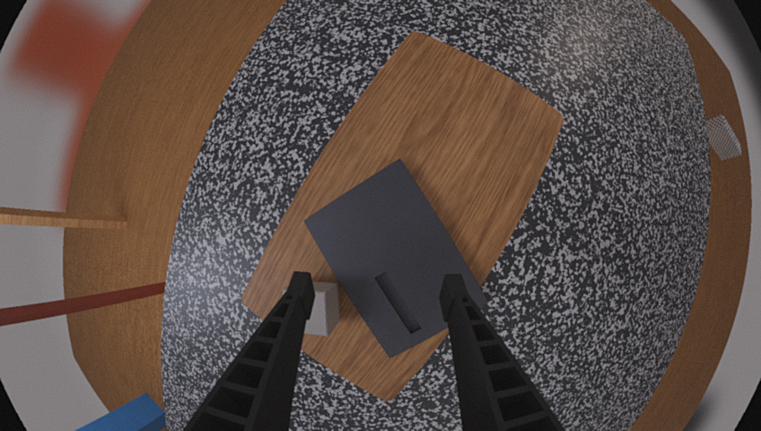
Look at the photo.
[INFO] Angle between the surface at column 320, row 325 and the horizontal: 0 degrees
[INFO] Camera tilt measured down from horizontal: 83 degrees
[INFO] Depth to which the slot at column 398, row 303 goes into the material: 7 millimeters
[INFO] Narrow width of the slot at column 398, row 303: 13 millimeters
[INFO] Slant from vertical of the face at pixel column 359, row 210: 90 degrees
